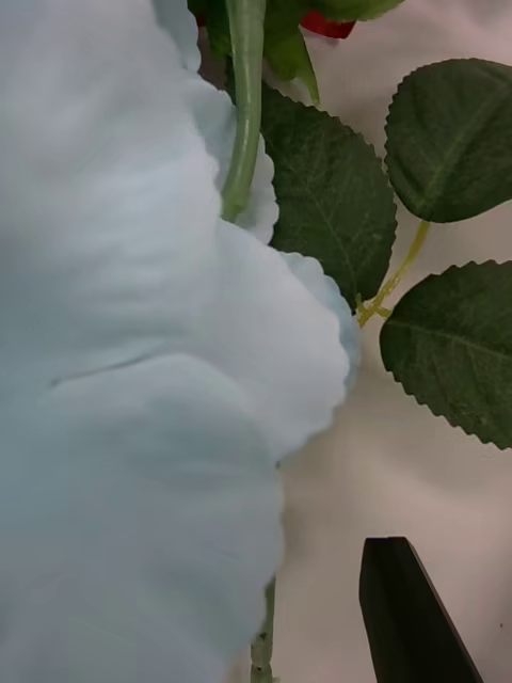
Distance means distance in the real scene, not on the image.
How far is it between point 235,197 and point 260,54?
28mm

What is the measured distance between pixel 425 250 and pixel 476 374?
53 mm

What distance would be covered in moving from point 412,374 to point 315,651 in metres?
0.10

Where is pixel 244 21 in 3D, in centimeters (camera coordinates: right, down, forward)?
(-0.1, -5.7, 7.3)

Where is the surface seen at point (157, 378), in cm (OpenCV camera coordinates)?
(-0.8, 0.3, 3.6)

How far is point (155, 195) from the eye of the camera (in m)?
0.04

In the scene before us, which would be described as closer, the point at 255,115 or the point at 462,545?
the point at 255,115

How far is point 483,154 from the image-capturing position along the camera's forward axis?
0.08m

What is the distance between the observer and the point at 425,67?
0.322 ft

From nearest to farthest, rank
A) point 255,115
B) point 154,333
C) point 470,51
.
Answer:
1. point 154,333
2. point 255,115
3. point 470,51

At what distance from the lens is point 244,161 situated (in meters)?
0.07

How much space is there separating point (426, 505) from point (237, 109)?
116 mm

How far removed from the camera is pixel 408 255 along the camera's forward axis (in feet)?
0.39

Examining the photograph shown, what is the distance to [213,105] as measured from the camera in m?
0.07

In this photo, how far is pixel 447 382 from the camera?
0.08 meters

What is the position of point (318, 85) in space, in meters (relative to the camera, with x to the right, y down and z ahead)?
(0.019, -0.071, 0.115)

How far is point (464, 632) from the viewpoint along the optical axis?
12.7cm

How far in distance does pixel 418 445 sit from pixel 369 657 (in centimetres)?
6.8

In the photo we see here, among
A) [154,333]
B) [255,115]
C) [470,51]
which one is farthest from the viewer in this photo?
[470,51]

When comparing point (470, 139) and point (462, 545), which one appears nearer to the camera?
point (470, 139)

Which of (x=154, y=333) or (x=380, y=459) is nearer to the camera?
(x=154, y=333)

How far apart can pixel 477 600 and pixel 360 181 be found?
128 mm

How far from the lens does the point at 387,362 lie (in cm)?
8.5
